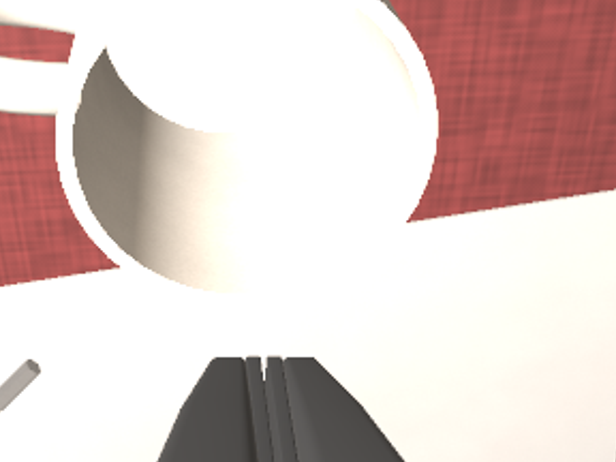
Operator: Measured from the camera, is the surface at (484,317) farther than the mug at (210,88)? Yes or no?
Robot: Yes.
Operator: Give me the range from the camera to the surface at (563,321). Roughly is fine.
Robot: 30cm.
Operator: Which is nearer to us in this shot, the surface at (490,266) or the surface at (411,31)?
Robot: The surface at (411,31).
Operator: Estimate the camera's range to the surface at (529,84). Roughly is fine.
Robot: 26cm.
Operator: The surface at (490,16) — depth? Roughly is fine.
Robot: 25cm.
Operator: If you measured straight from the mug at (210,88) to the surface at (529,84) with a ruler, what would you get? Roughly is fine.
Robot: 8cm.
